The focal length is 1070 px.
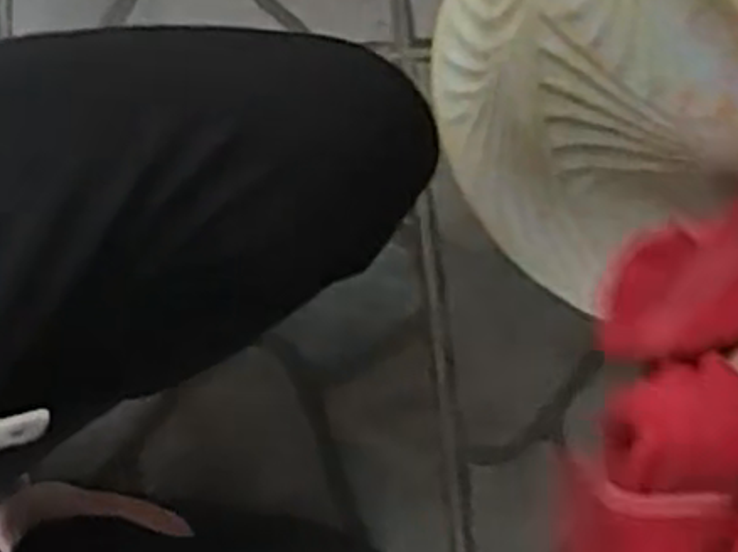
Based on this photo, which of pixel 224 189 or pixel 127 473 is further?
pixel 127 473

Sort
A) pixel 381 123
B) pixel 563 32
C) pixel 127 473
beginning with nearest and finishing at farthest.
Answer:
pixel 563 32
pixel 381 123
pixel 127 473

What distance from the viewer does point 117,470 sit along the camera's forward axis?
28.46 inches

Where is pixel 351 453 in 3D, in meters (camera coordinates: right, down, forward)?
(-0.013, 0.126, 0.765)

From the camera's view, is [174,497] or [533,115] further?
[174,497]

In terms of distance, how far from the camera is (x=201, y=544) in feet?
2.147

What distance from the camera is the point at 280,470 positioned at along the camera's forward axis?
2.519 feet

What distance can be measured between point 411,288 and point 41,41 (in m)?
0.339

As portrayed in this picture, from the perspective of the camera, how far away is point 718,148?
1.422 feet

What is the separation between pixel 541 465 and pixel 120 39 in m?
0.418

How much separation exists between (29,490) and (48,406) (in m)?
0.245

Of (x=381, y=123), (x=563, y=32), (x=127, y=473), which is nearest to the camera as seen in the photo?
(x=563, y=32)

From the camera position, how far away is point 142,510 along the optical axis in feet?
2.262

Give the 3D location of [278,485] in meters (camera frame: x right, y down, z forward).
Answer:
(-0.064, 0.148, 0.763)

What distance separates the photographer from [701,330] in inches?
14.92

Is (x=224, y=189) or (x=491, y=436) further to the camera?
(x=491, y=436)

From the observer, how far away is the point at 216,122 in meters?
0.525

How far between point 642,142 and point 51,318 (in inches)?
10.88

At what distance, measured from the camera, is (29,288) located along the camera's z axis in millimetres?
473

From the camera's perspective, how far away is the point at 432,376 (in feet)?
2.523

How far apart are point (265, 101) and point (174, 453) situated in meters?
0.336

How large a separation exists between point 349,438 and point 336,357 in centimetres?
6.0

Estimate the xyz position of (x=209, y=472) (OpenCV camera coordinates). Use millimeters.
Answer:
(-115, 141, 773)
